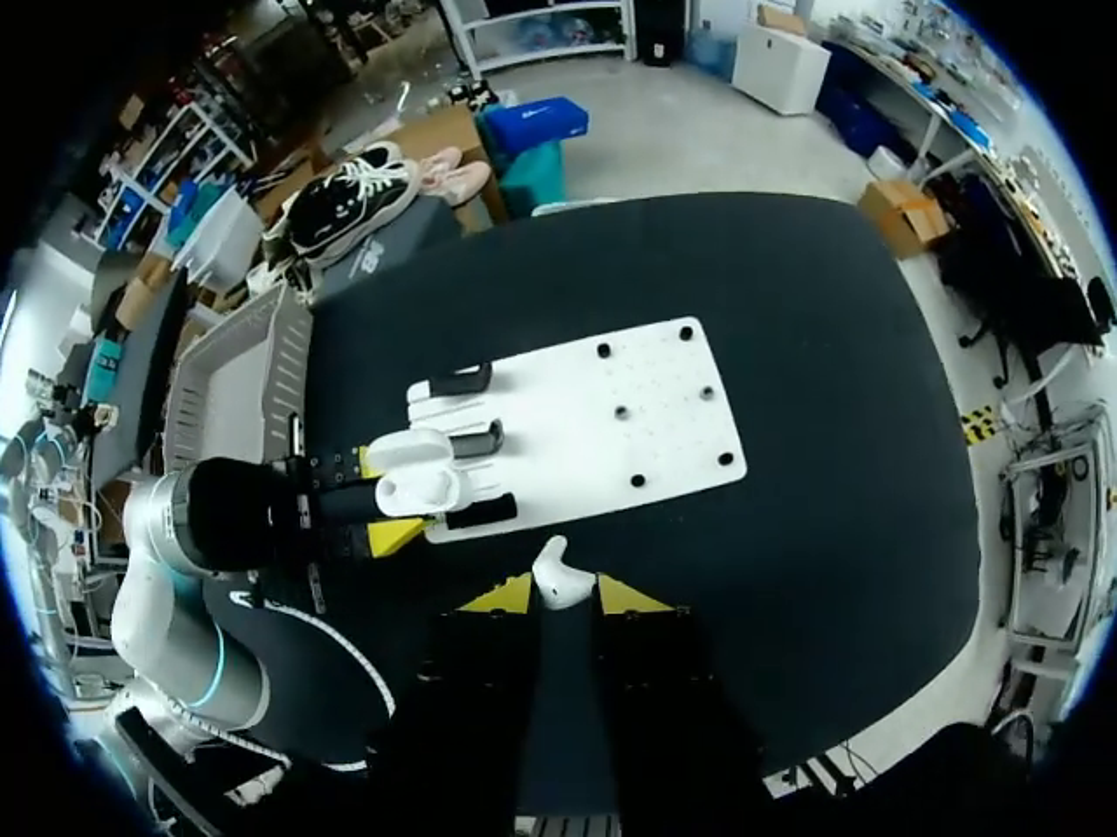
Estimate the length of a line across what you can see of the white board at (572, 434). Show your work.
Actual size ~ 15.8 cm
Edges: (553, 347), (590, 515)
Apparent size = sqrt((590 - 553)**2 + (515 - 347)**2) = 172 px
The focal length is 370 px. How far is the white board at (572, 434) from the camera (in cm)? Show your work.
Distance = focal length * actual size / apparent size = 370 * 15.8 / 172 = 34.0 cm
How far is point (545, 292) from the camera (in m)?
0.363
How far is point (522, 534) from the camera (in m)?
0.316
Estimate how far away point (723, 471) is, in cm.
30.0
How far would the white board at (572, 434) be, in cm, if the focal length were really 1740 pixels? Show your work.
Distance = focal length * actual size / apparent size = 1740 * 15.8 / 172 = 159.8 cm
